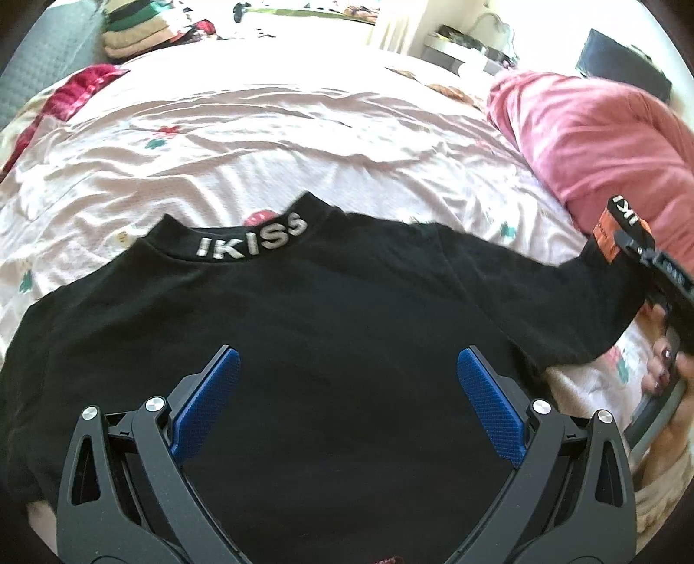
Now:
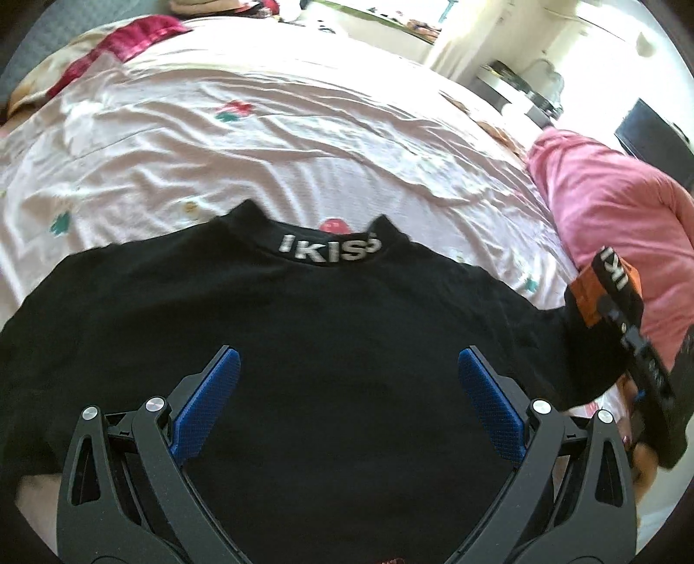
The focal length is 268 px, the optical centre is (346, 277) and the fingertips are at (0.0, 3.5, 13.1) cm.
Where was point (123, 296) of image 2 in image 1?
[71, 330]
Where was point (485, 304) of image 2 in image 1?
[449, 262]
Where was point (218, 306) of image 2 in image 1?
[145, 323]
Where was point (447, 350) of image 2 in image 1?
[409, 322]
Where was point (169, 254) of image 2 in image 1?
[102, 284]
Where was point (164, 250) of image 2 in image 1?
[98, 281]
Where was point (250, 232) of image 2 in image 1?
[168, 245]
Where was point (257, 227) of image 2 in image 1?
[175, 238]
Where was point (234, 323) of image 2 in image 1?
[166, 335]
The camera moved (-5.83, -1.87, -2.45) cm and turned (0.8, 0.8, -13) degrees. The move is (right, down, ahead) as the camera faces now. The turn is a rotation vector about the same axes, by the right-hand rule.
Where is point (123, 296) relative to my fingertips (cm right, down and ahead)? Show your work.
Match in image 1: (71, 330)
Lens distortion: too large to triangulate
Depth by eye ≈ 13.6 cm
Right of the camera ≈ -15.3 cm
Down from the camera ≈ 1.3 cm
Offset = (right, down, depth) - fingertips = (-15.3, 1.3, 13.6) - (0.0, 3.5, 13.1) = (-15.3, -2.2, 0.5) cm
Is that point where the fingertips would close? no
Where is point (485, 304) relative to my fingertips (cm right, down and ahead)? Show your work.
Match in image 1: (449, 262)
Lens distortion: too large to triangulate
Depth by eye ≈ 25.9 cm
Right of the camera ≈ 14.9 cm
Down from the camera ≈ 2.9 cm
Offset = (right, down, depth) - fingertips = (14.9, 2.9, 25.9) - (0.0, 3.5, 13.1) = (14.9, -0.6, 12.8) cm
Is that point where the fingertips would close? no
